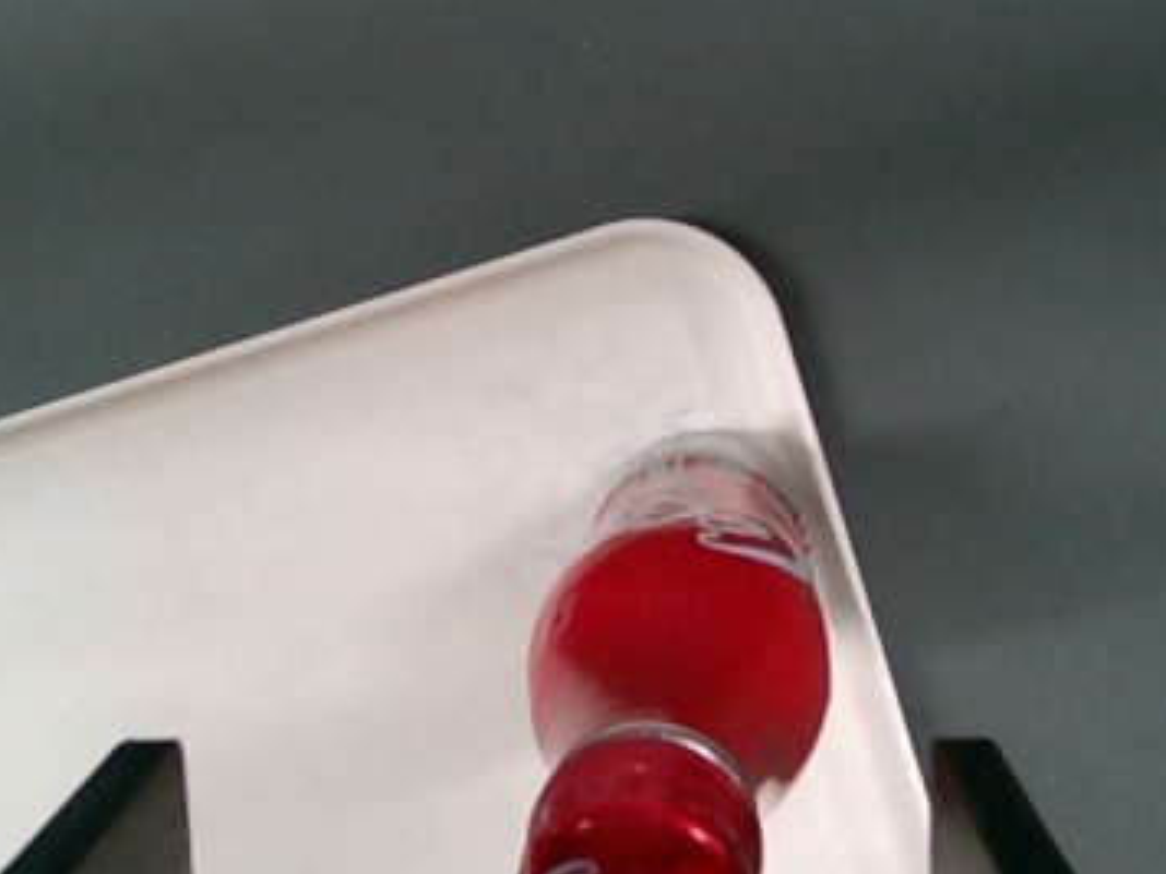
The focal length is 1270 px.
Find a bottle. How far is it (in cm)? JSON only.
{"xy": [679, 649], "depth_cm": 20.8}
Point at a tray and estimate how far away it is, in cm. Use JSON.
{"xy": [276, 551], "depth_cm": 32.4}
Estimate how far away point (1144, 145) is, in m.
0.31
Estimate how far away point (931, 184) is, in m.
0.31
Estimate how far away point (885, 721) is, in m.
0.31
